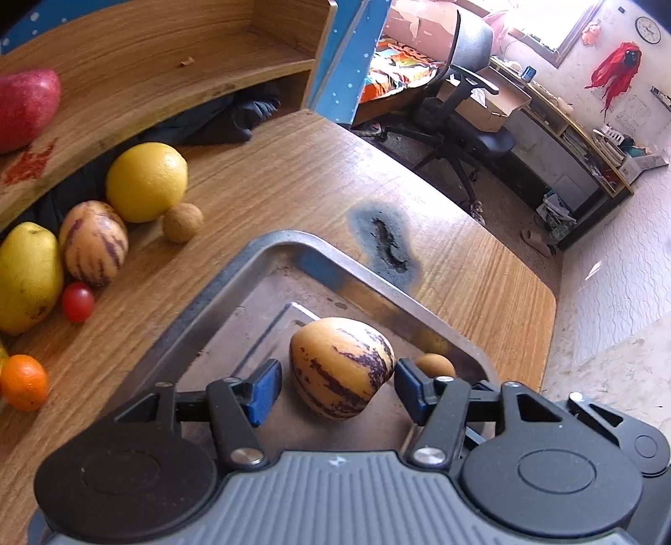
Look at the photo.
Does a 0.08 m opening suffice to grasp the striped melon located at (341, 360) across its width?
yes

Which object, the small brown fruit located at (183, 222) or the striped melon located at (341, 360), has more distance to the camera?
The small brown fruit, it's more distant.

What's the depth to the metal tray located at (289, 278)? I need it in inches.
The metal tray located at (289, 278) sits about 8.0 in away.

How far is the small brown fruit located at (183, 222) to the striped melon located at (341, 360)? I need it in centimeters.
~13.3 cm

